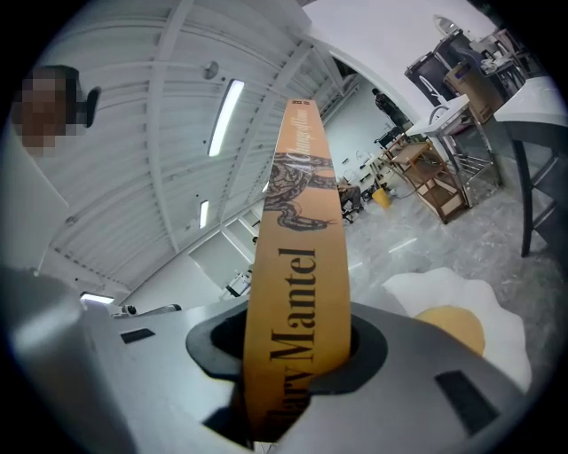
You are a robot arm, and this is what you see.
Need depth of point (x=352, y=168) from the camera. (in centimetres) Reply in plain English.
The camera sees point (x=352, y=168) at a depth of 497.9 cm.
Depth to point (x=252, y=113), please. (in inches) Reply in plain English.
The camera is separated from point (x=252, y=113) by 90.5 in.
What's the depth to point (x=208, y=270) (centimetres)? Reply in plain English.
Looking through the camera, point (x=208, y=270) is about 412.1 cm away.
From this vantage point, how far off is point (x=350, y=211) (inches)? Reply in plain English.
The depth of point (x=350, y=211) is 123.0 in.
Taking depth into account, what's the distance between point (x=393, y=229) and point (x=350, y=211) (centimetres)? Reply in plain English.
The segment joining point (x=393, y=229) and point (x=350, y=211) has a length of 164.1 cm.
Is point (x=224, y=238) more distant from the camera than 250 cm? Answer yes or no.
Yes
